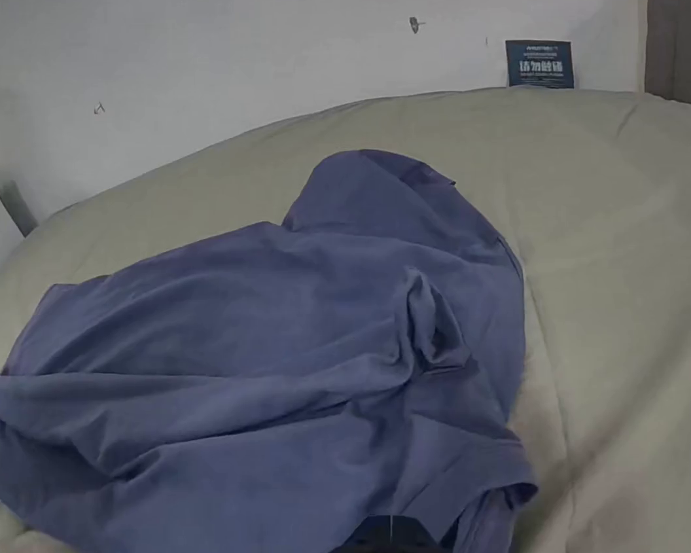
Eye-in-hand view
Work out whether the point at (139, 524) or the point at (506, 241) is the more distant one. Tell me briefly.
Probably the point at (506, 241).
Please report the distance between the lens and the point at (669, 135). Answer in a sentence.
Its depth is about 15.3 inches.
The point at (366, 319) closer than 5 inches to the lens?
no
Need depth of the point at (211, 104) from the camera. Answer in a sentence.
That's 38.9 inches.
